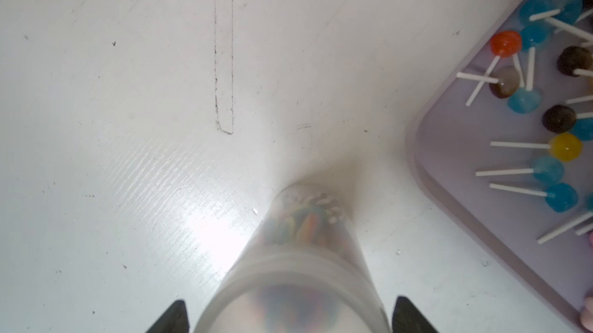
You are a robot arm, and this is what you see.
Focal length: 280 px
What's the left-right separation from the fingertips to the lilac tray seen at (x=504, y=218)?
Right 0.130 m
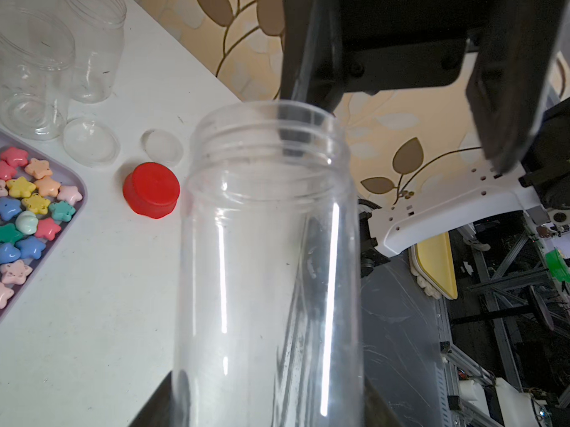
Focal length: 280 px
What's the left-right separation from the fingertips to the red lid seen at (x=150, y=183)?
Left 0.155 m
